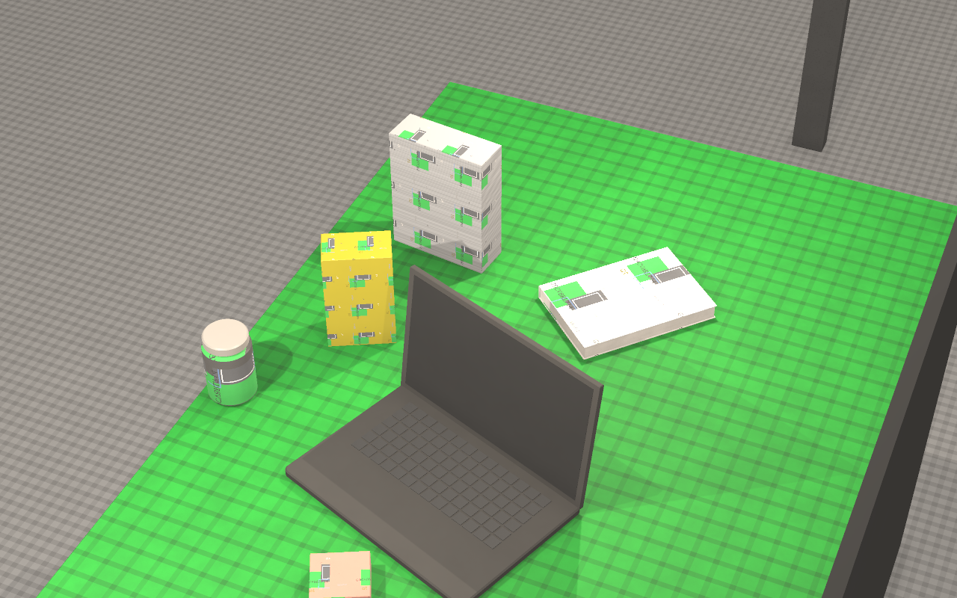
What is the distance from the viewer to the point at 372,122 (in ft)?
13.79

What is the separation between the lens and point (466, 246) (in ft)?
8.09

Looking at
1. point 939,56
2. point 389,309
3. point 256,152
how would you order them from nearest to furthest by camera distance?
point 389,309, point 256,152, point 939,56

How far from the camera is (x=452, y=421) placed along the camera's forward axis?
87.99 inches

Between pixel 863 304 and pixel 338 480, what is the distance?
33.00 inches

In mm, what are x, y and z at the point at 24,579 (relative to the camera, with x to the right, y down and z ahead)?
(-859, 531, 3092)

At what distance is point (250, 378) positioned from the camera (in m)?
2.26

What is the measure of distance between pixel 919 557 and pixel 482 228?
1.24m

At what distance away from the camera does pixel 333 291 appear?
2296 mm

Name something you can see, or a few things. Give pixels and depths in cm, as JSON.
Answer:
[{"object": "jar", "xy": [229, 362], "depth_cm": 221.4}, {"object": "book", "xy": [626, 302], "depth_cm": 239.9}]

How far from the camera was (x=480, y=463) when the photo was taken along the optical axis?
2176 mm

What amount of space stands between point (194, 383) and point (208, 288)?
0.31m

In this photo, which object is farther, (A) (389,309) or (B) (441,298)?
(A) (389,309)

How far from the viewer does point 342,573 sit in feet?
6.62

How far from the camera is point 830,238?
2.55 meters

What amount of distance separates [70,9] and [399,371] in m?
2.68

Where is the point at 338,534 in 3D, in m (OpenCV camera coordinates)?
(-0.180, 0.302, 2.101)

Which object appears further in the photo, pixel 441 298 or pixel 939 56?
pixel 939 56
